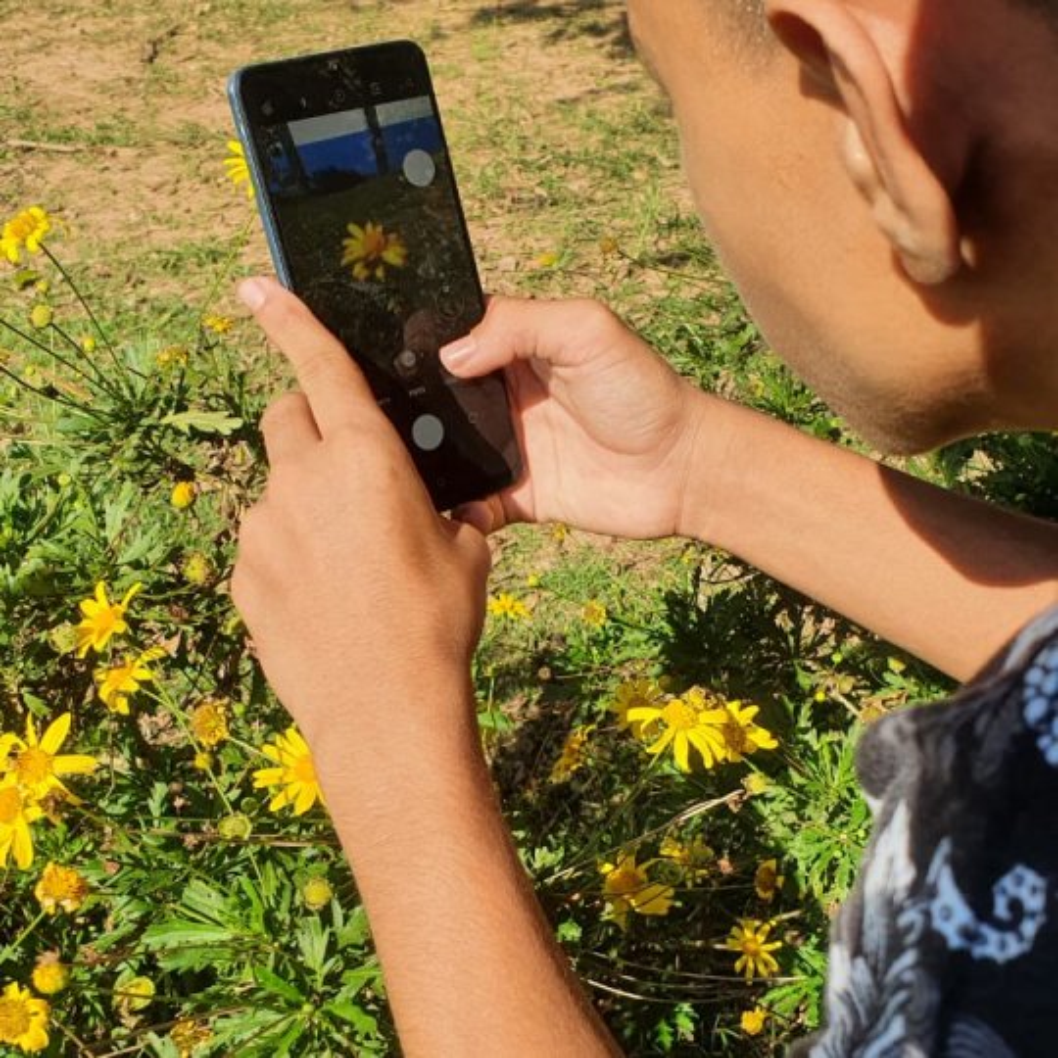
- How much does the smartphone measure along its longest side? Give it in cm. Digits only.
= 15.2
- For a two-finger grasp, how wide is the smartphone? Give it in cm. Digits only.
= 6.1
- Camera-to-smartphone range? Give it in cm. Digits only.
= 62.8
